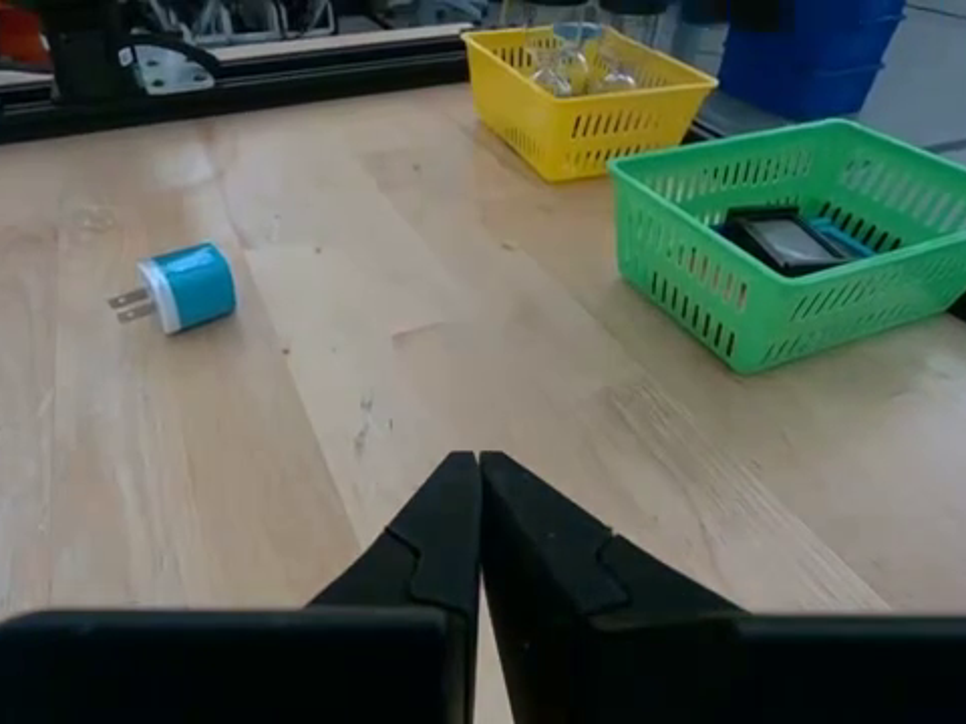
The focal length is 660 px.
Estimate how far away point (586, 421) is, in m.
0.25
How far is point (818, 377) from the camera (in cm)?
27.3
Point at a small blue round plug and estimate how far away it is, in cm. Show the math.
Pixel: (178, 288)
Edge pixels: (151, 298), (232, 274)
Apparent span = √((232 - 151)² + (298 - 274)²) = 84 px
Actual span ≈ 3.6 cm
Distance = focal length · actual span / apparent span = 660 · 3.6 / 84 = 28.3 cm
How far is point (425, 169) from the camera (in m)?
0.43
